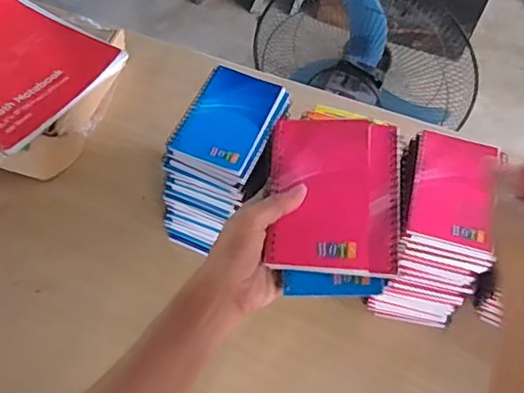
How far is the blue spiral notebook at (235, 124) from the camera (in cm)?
60.9
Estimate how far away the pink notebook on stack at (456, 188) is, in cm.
56.5
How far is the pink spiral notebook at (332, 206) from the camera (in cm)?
46.6
